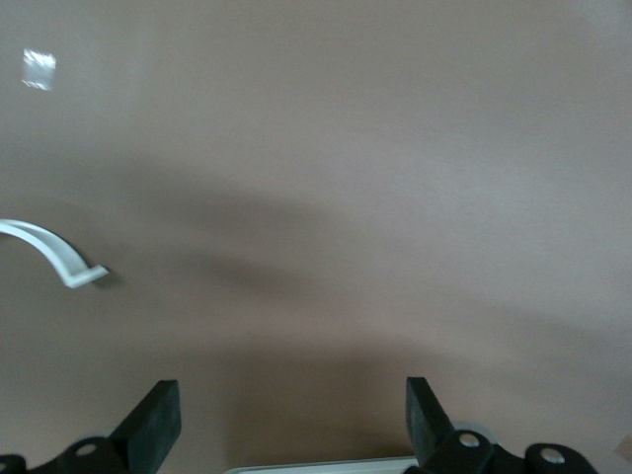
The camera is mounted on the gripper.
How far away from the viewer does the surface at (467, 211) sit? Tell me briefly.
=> Roughly 359 mm from the viewpoint.
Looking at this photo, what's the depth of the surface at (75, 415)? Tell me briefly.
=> The surface at (75, 415) sits about 391 mm away.
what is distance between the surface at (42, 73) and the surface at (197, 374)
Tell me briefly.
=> It comes to 316 mm.
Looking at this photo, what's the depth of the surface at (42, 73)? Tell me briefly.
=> 344 mm, roughly.
